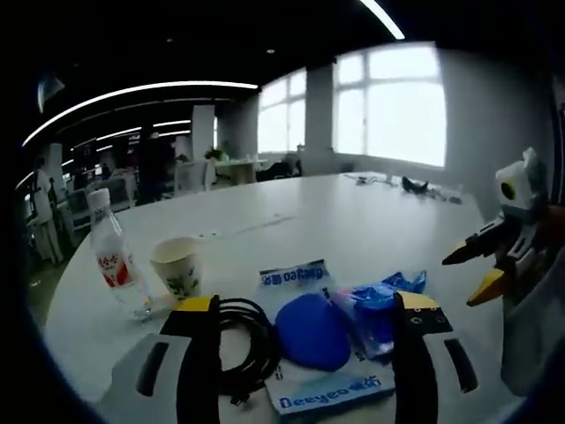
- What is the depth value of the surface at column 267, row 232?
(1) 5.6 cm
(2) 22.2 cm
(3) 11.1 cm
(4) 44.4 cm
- (4) 44.4 cm
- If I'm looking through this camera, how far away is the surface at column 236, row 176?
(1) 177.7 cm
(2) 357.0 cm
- (2) 357.0 cm
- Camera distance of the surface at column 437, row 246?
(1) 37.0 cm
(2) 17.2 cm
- (1) 37.0 cm
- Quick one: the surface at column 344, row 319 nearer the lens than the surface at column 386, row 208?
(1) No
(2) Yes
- (2) Yes
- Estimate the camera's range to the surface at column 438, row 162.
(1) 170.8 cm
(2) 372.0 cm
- (1) 170.8 cm
